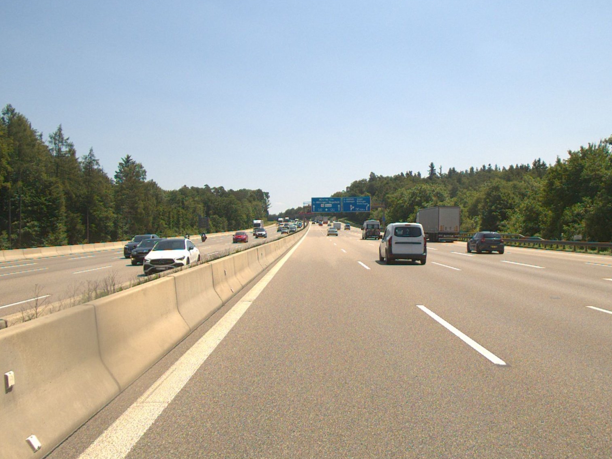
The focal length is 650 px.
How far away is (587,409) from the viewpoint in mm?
5542

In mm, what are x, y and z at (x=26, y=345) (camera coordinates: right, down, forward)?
(-1918, 764, 4586)

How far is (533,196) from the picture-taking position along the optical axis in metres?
75.8

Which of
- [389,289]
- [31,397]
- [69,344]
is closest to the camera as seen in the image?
[31,397]

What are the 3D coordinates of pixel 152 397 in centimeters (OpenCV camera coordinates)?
(-137, 143, 592)

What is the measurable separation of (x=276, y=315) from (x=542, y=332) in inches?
176

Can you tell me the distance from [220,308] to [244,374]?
5.59m

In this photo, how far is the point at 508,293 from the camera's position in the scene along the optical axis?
1597 cm

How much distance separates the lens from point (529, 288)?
1710 cm

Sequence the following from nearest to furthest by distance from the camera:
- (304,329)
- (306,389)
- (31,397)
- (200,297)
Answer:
(31,397)
(306,389)
(304,329)
(200,297)

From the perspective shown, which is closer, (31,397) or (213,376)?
(31,397)

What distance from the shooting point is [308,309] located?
41.3 feet

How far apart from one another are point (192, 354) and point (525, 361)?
13.1 feet

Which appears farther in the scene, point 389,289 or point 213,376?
point 389,289

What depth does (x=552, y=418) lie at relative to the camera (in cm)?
542

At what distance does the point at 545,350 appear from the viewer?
8381 millimetres

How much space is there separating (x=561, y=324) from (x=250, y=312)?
5.40 metres

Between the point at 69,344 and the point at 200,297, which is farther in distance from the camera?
the point at 200,297

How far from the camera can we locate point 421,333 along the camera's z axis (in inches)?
383

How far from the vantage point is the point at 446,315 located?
39.0 ft

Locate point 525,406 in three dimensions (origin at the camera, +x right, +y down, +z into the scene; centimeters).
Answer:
(192, 147, 567)

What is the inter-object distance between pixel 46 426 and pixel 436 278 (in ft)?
56.6

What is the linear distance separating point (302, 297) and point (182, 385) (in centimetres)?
828
